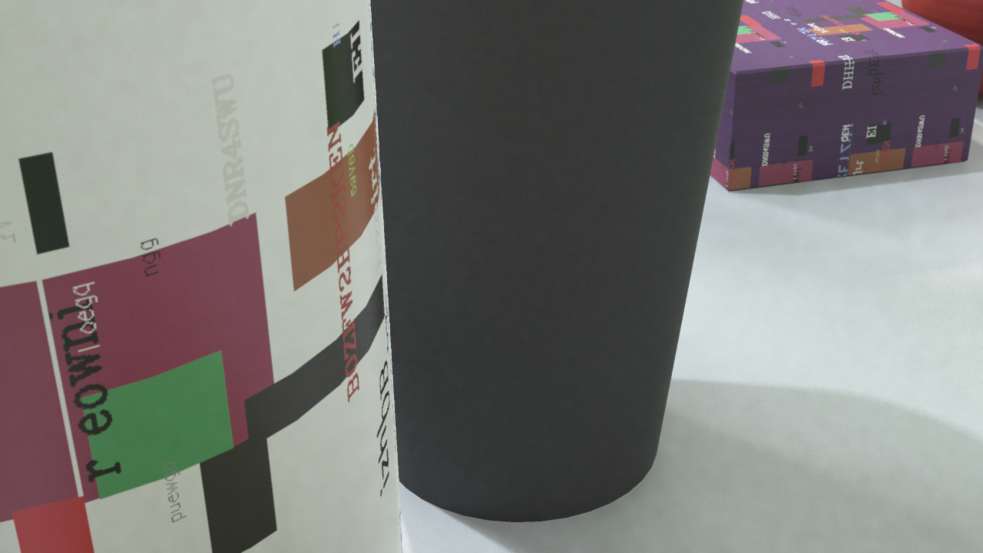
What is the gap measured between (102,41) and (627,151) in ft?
0.402

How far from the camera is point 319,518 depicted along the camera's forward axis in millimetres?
139

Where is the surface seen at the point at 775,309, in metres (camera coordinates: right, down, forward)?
(0.072, 0.008, 0.330)

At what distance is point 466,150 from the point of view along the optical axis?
21.0 cm

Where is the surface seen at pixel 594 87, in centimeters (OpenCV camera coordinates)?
(1.6, -3.0, 20.4)

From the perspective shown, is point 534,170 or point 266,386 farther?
point 534,170

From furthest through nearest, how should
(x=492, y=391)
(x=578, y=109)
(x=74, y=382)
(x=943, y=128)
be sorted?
(x=943, y=128), (x=492, y=391), (x=578, y=109), (x=74, y=382)

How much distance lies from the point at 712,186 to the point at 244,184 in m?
0.300

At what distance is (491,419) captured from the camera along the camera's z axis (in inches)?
9.44

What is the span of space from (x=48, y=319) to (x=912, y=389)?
0.751 ft

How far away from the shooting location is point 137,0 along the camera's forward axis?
10.4 centimetres

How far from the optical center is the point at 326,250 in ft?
0.426

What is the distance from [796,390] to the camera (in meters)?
0.295

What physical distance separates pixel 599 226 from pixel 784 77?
0.611 feet

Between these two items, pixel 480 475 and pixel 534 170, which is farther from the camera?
pixel 480 475

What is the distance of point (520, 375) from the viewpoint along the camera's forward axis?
0.234 m

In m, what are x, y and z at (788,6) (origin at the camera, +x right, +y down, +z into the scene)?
(0.101, -0.092, 0.443)

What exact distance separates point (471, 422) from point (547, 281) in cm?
3.5

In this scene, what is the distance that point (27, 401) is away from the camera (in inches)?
4.39

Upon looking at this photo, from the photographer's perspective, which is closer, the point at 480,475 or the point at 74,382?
the point at 74,382

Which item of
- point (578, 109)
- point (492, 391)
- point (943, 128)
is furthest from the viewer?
point (943, 128)

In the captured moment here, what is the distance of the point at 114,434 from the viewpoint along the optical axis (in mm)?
116

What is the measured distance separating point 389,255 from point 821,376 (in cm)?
12.1
